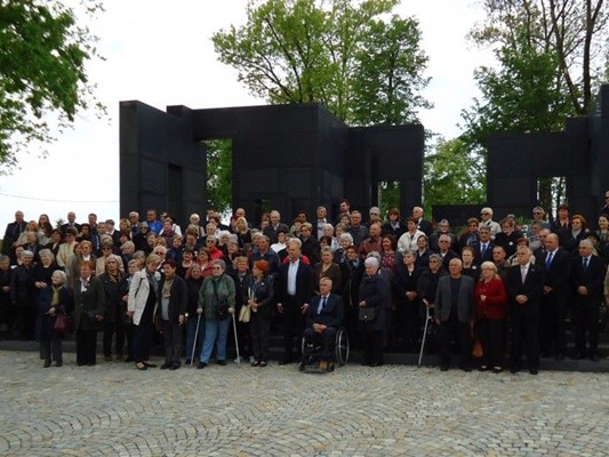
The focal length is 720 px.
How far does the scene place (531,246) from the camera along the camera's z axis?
11.1 meters

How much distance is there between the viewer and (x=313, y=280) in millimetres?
11140

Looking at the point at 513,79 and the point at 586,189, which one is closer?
the point at 586,189

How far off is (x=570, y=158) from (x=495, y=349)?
12233mm

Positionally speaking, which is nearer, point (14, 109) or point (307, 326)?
point (307, 326)

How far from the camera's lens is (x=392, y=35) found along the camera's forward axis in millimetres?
33384

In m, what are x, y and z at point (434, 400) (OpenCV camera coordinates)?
(1.51, 2.00, 8.31)

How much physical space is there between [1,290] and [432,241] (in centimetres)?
784

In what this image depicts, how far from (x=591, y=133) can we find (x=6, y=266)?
49.1 ft

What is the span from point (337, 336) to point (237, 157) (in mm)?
10881

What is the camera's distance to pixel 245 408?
26.1 feet

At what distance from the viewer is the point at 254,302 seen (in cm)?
1096

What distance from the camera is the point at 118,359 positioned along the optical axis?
11681 millimetres

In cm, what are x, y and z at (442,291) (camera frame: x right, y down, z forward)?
(200, 92, 1036)

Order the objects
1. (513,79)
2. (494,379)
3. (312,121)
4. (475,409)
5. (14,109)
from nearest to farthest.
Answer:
(475,409)
(494,379)
(14,109)
(312,121)
(513,79)

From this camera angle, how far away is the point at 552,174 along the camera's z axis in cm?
2085

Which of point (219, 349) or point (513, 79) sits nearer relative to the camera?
point (219, 349)

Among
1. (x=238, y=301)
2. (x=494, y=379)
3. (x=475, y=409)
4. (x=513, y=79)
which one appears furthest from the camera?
(x=513, y=79)

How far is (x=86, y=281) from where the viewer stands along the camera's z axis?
11.4 meters

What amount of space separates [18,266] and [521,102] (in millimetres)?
19036

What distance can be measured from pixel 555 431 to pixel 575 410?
990 millimetres

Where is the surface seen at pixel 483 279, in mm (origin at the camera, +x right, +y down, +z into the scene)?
(2562, 726, 10212)

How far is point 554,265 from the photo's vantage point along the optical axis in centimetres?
1023
